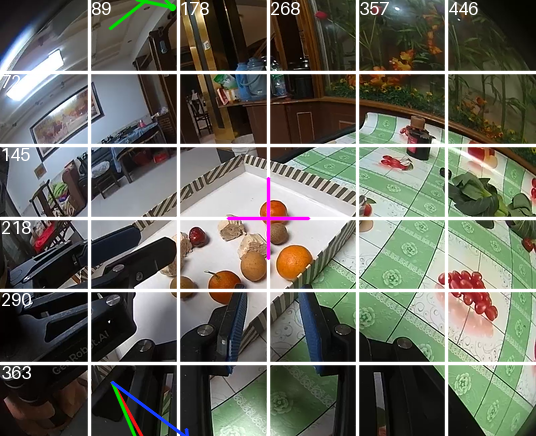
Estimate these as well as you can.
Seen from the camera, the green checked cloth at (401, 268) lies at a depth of 18.1 centimeters.
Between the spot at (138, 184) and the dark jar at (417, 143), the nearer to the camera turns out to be the dark jar at (417, 143).
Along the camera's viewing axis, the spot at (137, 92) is 302.8 centimeters out.
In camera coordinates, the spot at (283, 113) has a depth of 123.1 centimeters.
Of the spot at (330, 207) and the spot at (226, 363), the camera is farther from the spot at (330, 207).
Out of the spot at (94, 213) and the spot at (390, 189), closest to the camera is the spot at (390, 189).
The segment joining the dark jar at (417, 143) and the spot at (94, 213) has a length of 380.3 centimeters.
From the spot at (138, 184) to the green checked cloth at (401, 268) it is 343.4 centimeters.
